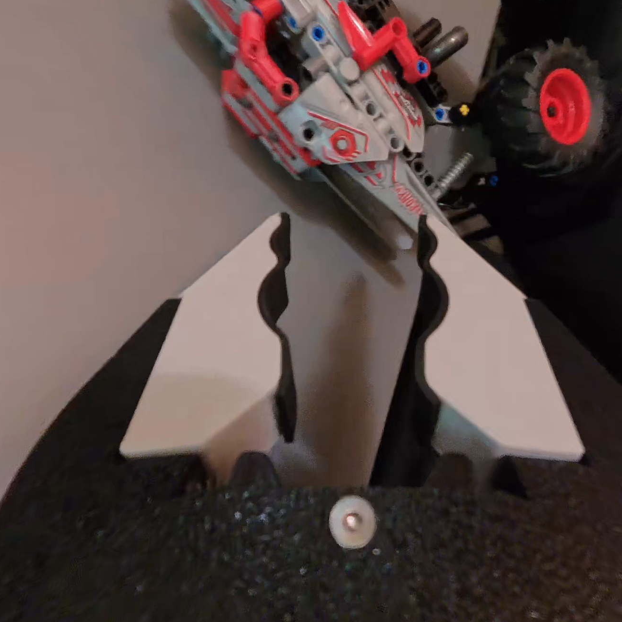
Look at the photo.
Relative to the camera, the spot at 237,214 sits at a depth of 16.8 cm.
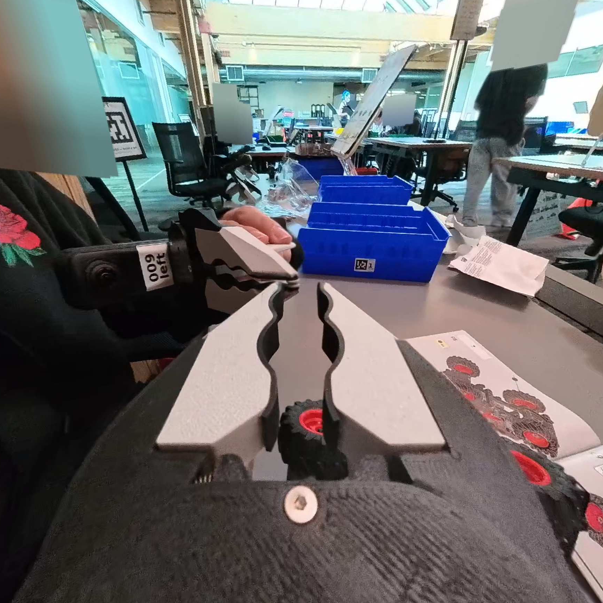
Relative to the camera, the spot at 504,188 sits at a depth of 269.9 cm.
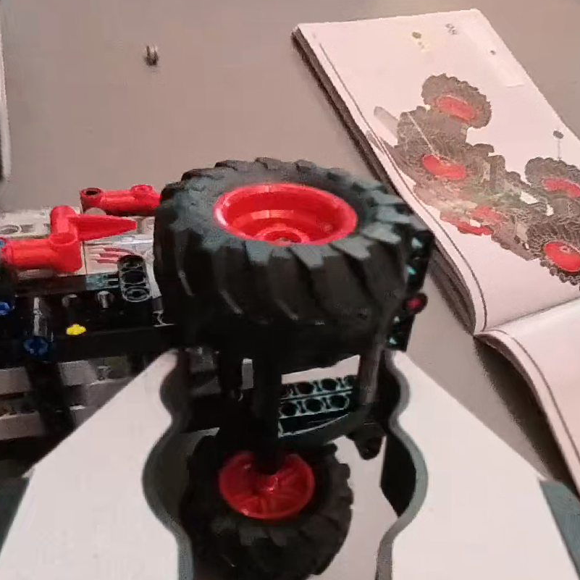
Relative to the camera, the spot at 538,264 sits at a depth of 27.8 cm.
